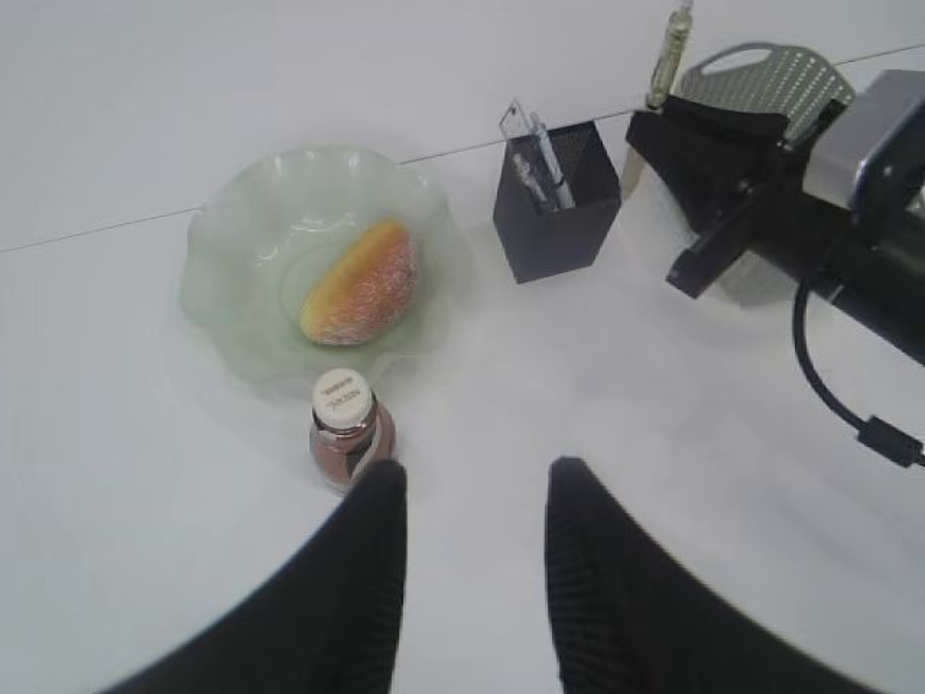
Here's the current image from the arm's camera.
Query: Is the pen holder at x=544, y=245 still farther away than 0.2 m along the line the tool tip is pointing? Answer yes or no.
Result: yes
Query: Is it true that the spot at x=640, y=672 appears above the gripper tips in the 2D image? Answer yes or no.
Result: no
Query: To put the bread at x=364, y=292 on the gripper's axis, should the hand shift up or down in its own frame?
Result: down
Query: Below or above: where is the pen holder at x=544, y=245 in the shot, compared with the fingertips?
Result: above
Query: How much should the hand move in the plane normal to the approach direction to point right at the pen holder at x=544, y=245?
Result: right by 5.7 cm / down by 7.0 cm
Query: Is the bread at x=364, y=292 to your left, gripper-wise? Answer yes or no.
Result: yes
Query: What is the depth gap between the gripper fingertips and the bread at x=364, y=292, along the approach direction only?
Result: about 40.4 cm
